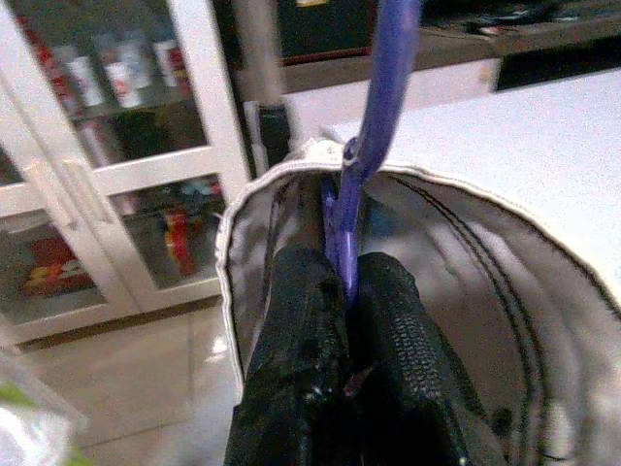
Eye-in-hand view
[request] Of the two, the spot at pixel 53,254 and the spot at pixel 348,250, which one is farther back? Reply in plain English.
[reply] Of the spot at pixel 53,254 and the spot at pixel 348,250, the one farther from the camera is the spot at pixel 53,254.
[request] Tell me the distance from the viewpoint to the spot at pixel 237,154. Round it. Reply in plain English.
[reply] The spot at pixel 237,154 appears at a camera distance of 33in.
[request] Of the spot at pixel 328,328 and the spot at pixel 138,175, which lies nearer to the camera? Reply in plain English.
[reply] Between the spot at pixel 138,175 and the spot at pixel 328,328, the nearer to the camera turns out to be the spot at pixel 328,328.
